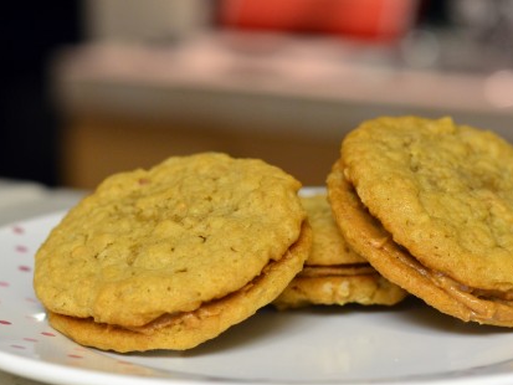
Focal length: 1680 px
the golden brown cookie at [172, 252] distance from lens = 43.3cm
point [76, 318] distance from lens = 43.7cm
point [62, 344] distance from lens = 43.2cm
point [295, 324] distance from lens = 46.1cm
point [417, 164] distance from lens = 46.8cm
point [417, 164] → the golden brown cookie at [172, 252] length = 7.8cm
